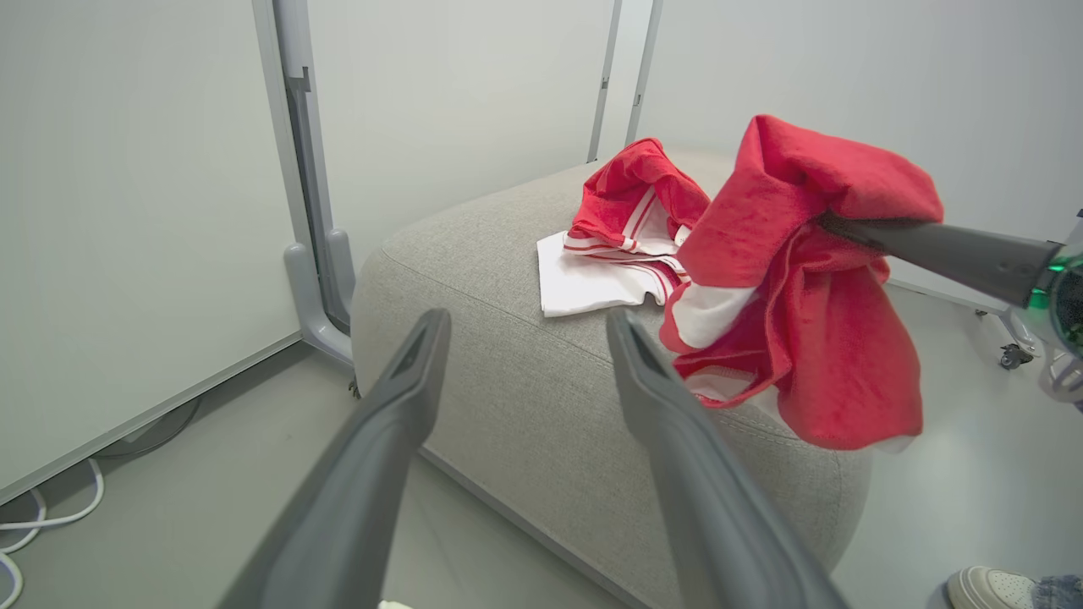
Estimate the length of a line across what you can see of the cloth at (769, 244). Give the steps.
Actual size ≈ 13.1 cm
Edges: (721, 407), (803, 130)
Size in pixels = sqrt((803 - 721)^2 + (407 - 130)^2) = 289 px
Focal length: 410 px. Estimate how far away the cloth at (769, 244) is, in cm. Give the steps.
Depth = focal length * actual size / size in pixels = 410 * 13.1 / 289 = 18.6 cm
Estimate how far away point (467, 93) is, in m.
0.88
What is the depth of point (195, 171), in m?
0.51
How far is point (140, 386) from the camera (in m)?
0.53
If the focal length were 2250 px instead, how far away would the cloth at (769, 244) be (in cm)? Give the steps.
Depth = focal length * actual size / size in pixels = 2250 * 13.1 / 289 = 102.0 cm
